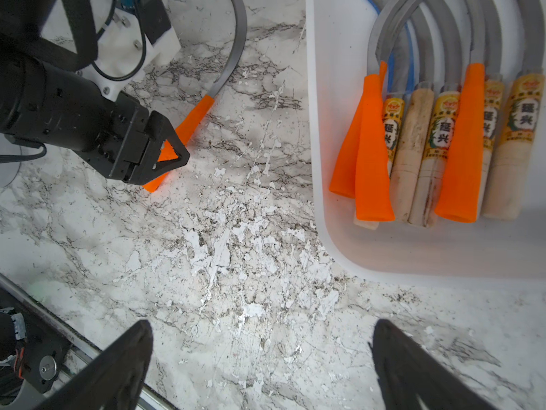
In this image, the surface at (33, 208) is behind the surface at (194, 209) by roughly 50 mm.
Relative to the camera, the white storage box @ (324, 213) sits at a depth of 199 mm.
Comparing the surface at (414, 338) with the surface at (210, 285), the object at greater depth is the surface at (210, 285).
The surface at (25, 95) appears at a camera distance of 118 mm.
The 3D distance between the surface at (245, 99) and the white storage box @ (324, 213) comes to 187 mm.
